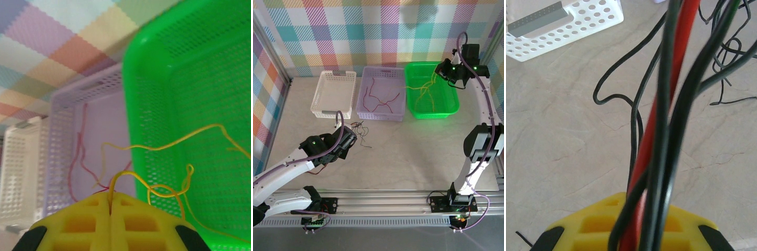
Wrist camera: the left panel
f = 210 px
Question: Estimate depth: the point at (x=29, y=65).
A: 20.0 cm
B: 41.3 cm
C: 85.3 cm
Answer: B: 41.3 cm

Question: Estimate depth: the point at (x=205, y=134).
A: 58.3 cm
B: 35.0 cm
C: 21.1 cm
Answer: B: 35.0 cm

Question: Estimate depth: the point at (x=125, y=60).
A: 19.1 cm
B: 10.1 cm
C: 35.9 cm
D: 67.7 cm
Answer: C: 35.9 cm

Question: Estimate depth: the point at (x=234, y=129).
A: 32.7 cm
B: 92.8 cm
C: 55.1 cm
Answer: A: 32.7 cm

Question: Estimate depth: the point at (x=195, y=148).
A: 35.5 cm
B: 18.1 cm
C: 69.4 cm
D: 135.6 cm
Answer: A: 35.5 cm

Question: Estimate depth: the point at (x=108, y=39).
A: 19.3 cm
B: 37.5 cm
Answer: B: 37.5 cm

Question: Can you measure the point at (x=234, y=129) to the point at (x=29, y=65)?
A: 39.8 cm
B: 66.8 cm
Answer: A: 39.8 cm

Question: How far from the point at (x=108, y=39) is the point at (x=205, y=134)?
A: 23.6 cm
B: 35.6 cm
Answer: A: 23.6 cm

